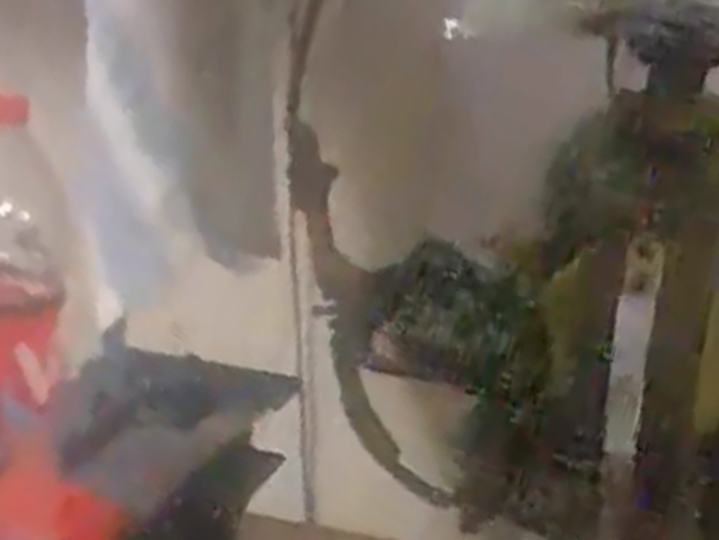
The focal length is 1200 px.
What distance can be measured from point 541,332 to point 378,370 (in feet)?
0.431

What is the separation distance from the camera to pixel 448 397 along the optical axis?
3.036 feet

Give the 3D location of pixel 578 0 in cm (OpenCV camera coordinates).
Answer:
(15.0, -18.5, 81.5)

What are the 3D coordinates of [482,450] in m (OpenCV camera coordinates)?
(0.096, 0.140, 0.930)

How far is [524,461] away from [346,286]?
0.193 m

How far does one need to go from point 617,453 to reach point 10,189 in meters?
0.475

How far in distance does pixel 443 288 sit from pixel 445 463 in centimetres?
13.5

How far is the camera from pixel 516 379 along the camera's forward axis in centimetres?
90.5

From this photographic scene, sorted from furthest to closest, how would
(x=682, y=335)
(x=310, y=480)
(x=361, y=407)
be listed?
(x=310, y=480), (x=361, y=407), (x=682, y=335)

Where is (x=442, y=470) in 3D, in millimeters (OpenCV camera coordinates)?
(63, 154, 921)

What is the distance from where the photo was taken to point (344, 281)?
3.088 ft

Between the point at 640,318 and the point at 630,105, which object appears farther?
the point at 630,105

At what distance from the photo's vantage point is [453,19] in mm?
942

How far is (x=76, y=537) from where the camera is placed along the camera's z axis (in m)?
0.868

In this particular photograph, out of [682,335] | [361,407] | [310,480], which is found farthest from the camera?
[310,480]

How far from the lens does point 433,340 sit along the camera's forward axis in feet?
3.025

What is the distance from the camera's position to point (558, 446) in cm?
91.2

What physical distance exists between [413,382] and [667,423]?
19.6 cm

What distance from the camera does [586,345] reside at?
87.8 centimetres

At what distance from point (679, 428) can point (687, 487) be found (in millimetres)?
45

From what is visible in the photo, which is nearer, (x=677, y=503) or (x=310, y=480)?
(x=677, y=503)

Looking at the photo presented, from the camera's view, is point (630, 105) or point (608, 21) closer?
point (608, 21)

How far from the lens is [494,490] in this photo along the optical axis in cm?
92.4
